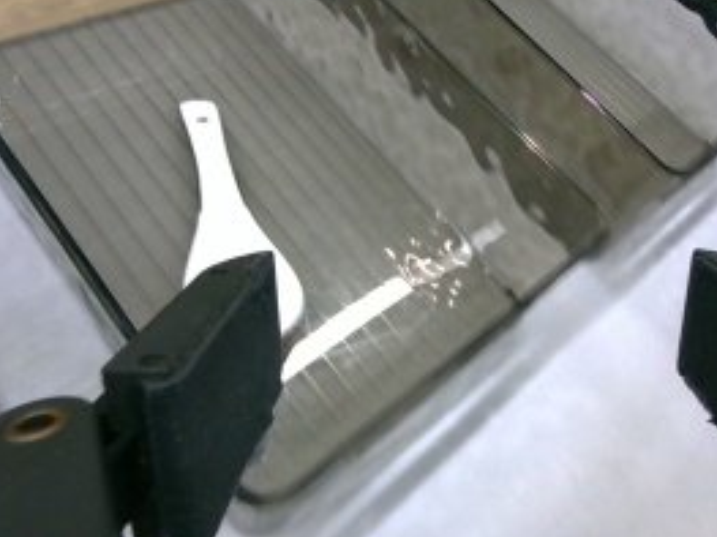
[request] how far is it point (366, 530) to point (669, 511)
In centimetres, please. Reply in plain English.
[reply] They're about 12.8 cm apart.
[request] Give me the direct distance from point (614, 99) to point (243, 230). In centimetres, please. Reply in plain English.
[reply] Close to 25.5 cm.
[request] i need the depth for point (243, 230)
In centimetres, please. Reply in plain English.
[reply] It's about 24.9 cm away.
